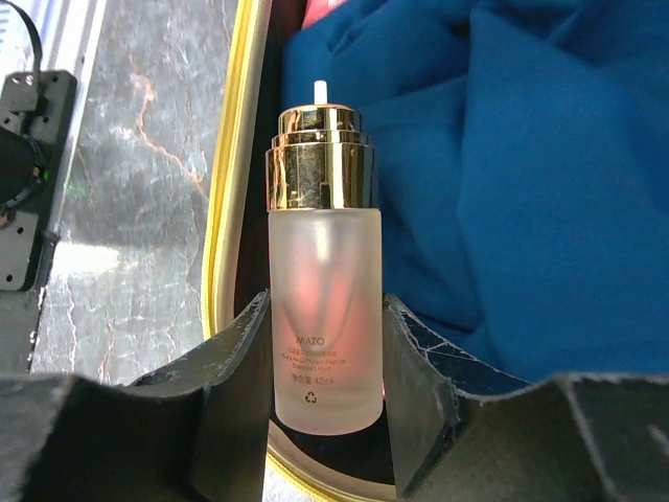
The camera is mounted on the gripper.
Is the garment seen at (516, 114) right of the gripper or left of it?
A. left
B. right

B

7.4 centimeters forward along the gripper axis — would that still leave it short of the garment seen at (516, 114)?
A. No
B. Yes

A

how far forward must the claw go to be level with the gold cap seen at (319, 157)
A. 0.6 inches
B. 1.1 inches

A

